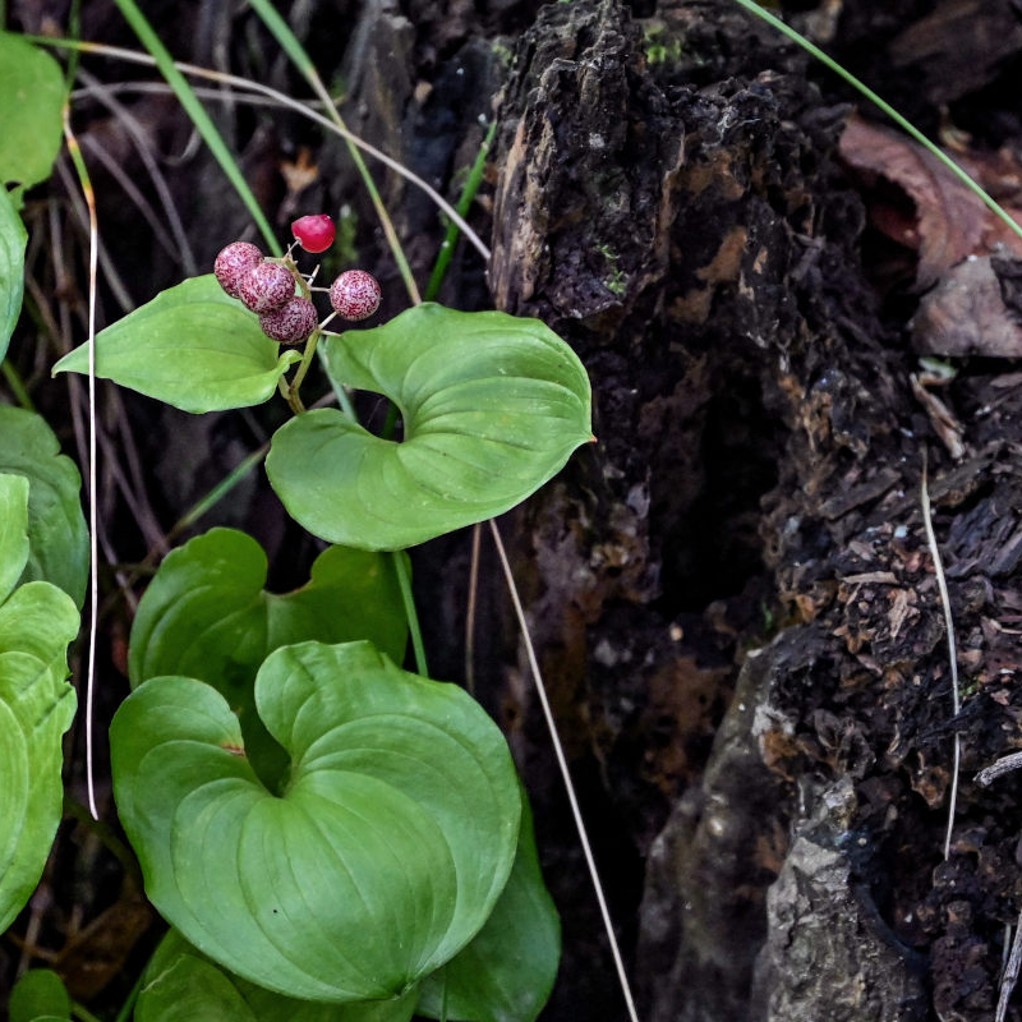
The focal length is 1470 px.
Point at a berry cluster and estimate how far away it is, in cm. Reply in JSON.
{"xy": [288, 279], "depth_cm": 19.2}
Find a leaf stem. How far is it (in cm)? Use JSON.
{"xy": [410, 610], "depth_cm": 22.2}
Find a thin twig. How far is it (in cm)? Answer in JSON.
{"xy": [93, 465], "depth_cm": 21.3}
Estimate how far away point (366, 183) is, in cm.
26.1
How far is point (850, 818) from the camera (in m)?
0.200
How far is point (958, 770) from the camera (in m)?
0.196
